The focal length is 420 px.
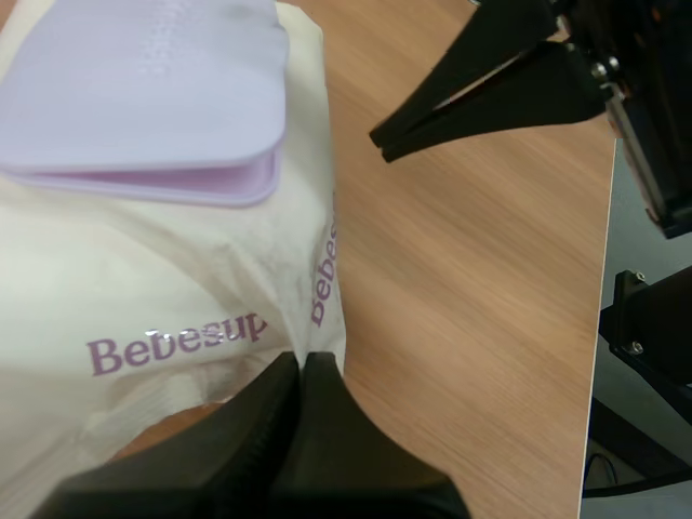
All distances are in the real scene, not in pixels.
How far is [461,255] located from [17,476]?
0.23 m

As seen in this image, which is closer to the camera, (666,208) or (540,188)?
(666,208)

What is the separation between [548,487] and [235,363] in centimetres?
18.1

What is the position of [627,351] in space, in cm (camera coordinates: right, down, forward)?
(19.9, 6.8, 30.2)

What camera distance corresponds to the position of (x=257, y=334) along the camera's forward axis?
117mm

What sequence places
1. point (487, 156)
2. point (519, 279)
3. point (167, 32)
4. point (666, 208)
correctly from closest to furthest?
point (167, 32), point (666, 208), point (519, 279), point (487, 156)

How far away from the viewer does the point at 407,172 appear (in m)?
0.29

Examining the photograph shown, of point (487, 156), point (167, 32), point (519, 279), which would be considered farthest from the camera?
point (487, 156)

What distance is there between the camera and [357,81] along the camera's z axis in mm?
318

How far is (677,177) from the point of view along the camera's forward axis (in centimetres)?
14.3

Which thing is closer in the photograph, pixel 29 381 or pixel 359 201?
pixel 29 381

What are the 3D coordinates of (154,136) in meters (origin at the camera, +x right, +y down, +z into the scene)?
(-0.047, -0.029, 0.098)

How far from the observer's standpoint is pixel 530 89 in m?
0.13

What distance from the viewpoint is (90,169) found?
94 millimetres

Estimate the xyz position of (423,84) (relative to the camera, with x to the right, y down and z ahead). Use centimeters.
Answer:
(2.5, -6.2, 15.0)

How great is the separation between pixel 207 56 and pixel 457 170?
0.756 ft

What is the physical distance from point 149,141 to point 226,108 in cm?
2.1

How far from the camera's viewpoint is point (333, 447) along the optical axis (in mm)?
63

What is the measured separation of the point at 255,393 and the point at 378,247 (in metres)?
0.16

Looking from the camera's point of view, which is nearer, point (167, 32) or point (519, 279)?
point (167, 32)

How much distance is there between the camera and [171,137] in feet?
0.33

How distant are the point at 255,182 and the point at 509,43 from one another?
3.49 inches

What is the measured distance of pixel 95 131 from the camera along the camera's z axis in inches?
3.78
